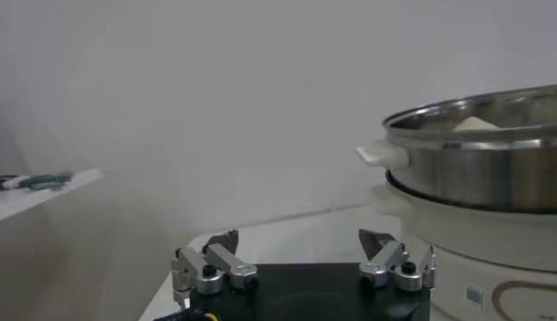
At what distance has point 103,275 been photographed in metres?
0.735

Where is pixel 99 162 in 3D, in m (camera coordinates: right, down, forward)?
(-0.397, 0.004, 0.671)

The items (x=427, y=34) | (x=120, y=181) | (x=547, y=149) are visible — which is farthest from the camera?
(x=120, y=181)

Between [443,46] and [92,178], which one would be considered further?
[443,46]

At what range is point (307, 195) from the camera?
0.686 meters

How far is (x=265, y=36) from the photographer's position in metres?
0.610

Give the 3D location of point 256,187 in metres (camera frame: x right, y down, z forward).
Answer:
(-0.050, 0.060, 0.682)

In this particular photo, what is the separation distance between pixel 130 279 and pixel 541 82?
1050 millimetres

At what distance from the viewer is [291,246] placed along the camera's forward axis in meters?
0.571

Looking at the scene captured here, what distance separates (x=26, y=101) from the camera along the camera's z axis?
0.641m

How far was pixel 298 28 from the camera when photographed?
60.6 cm

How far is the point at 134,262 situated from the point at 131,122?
33.9 cm

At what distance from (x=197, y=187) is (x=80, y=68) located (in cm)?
34.2

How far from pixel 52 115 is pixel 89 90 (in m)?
0.100

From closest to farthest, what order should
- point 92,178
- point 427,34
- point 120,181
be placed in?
point 92,178, point 427,34, point 120,181

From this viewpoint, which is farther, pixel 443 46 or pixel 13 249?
pixel 13 249

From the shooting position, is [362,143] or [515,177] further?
[362,143]

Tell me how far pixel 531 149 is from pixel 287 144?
18.49 inches

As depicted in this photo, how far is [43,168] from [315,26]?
26.39 inches

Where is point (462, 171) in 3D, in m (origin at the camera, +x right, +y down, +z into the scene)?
(0.164, 0.010, 0.262)

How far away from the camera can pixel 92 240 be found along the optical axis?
0.713 meters

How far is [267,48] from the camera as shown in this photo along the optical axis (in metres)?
0.615

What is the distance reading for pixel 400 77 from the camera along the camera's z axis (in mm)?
626
